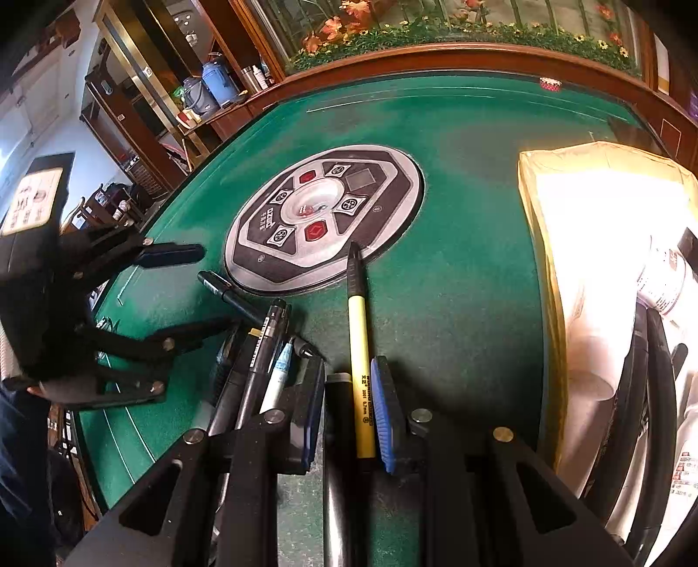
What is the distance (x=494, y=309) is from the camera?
0.410 ft

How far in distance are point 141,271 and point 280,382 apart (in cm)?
33.7

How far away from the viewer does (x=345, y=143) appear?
27.9 cm

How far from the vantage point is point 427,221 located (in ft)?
0.56

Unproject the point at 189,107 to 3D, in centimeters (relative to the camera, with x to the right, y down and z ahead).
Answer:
(-110.7, -129.7, 129.1)

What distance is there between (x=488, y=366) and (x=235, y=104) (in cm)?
173.9

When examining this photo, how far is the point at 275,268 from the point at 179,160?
3811 mm

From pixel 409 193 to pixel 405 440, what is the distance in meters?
0.17

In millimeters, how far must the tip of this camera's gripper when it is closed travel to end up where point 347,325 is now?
29

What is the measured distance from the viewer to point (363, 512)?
0.09m

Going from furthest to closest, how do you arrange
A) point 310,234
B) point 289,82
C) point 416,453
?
1. point 289,82
2. point 310,234
3. point 416,453

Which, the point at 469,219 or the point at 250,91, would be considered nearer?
the point at 469,219

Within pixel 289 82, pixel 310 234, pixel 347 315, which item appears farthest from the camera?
pixel 289 82

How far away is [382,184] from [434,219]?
0.205 feet

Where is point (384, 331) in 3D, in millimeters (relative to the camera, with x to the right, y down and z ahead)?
(19, 20, 141)

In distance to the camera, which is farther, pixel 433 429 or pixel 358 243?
pixel 358 243

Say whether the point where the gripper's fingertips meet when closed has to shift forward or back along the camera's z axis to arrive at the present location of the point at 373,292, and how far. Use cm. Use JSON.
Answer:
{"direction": "forward", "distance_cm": 2.8}

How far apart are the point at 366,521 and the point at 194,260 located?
0.21 meters

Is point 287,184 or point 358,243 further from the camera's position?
point 287,184

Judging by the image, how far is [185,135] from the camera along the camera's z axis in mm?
1602

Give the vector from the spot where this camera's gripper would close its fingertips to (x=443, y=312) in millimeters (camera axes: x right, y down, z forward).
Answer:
(49, -26, 6)

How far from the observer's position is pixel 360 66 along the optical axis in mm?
875

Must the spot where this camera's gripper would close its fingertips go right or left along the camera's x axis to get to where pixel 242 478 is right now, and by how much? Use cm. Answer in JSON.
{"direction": "left", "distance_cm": 2.7}

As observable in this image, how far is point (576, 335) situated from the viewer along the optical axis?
0.09 m

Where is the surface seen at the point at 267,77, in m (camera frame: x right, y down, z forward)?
(-0.453, -1.220, 1.103)

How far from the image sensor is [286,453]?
0.217 feet

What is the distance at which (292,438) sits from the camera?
0.07 metres
